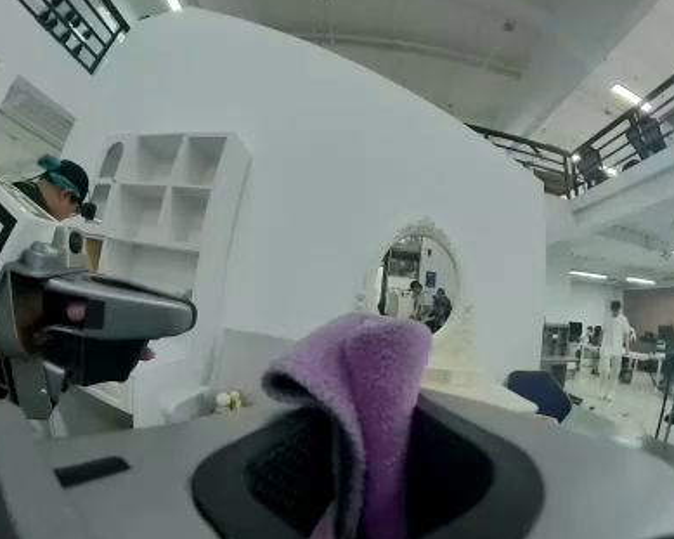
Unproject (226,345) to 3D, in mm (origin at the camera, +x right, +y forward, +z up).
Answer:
(-598, 1346, -406)

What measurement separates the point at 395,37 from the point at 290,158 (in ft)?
14.195

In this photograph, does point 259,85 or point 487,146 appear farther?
point 259,85

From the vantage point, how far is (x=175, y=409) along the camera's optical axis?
3.274 ft

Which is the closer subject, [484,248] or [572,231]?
[484,248]

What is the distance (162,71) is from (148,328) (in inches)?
100.99

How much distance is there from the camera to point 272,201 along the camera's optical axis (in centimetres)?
143.5

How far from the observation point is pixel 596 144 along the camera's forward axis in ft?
7.669

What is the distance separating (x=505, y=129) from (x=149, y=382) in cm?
620.1

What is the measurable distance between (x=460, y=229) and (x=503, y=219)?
11.66 inches

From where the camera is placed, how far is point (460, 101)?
4400mm

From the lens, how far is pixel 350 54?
4.115 m

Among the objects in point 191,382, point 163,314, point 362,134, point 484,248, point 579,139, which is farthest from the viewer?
point 579,139

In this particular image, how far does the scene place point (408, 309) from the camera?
1318mm

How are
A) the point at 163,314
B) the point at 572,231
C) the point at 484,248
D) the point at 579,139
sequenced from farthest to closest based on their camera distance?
the point at 579,139, the point at 572,231, the point at 484,248, the point at 163,314

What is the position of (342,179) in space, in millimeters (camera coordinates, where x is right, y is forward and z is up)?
(23, 1407, 502)

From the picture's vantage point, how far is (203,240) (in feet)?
3.909

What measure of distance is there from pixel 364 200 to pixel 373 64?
4621 millimetres

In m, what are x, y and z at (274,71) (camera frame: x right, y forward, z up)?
(-0.467, 1.544, 1.354)

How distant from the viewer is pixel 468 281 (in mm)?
1276

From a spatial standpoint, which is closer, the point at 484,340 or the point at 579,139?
the point at 484,340

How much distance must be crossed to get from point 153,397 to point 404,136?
179.9 cm

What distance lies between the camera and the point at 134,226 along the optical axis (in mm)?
1341
